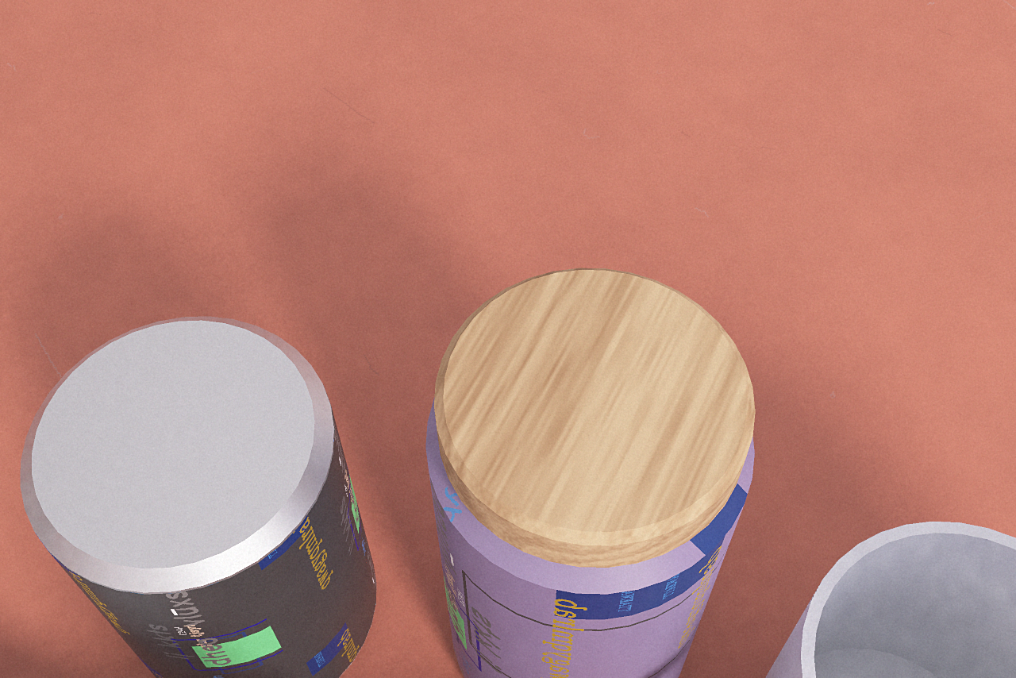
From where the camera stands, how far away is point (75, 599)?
0.369 metres

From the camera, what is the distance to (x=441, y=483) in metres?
0.251

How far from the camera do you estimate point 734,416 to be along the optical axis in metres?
0.238

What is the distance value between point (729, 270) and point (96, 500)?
253 millimetres

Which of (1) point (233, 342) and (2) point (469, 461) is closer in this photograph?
(2) point (469, 461)

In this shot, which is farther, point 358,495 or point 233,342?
point 358,495

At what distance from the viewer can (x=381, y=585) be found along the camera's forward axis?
37.1 cm

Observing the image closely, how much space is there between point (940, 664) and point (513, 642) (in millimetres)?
144

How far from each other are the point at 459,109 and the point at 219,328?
21.8cm

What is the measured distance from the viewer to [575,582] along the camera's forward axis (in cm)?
23.8

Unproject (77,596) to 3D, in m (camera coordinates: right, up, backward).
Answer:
(-0.136, -0.081, -0.370)

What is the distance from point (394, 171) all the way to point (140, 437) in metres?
0.214

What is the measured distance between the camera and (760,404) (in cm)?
40.6

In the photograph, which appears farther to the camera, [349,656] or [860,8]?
[860,8]

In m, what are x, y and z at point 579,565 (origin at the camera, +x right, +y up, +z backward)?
(0.014, -0.045, -0.234)

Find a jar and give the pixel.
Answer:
[586,475]

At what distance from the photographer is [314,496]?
0.271m

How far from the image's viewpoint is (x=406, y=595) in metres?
0.369
